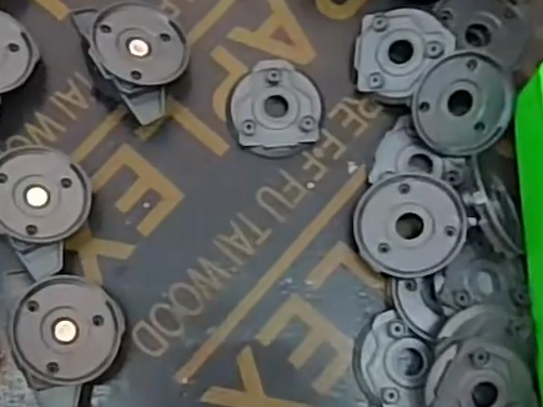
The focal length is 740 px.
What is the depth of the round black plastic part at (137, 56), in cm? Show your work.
Endpoints: (141, 2), (141, 127)
Physical size ≈ 5.4 cm
Size in pixels = 127 − 2 = 125 px
Depth = focal length × physical size / size in pixels = 740 × 5.4 / 125 = 32.0 cm
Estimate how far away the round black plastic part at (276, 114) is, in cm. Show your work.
Endpoints: (275, 60), (275, 157)
Physical size ≈ 4.3 cm
Size in pixels = 157 − 60 = 97 px
Depth = focal length × physical size / size in pixels = 740 × 4.3 / 97 = 32.8 cm
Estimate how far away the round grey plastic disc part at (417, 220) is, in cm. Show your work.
Endpoints: (352, 226), (468, 226)
Physical size ≈ 4.7 cm
Size in pixels = 468 − 352 = 116 px
Depth = focal length × physical size / size in pixels = 740 × 4.7 / 116 = 30.0 cm
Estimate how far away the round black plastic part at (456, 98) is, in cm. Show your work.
Endpoints: (462, 50), (462, 159)
Physical size ≈ 4.6 cm
Size in pixels = 159 − 50 = 109 px
Depth = focal length × physical size / size in pixels = 740 × 4.6 / 109 = 31.2 cm
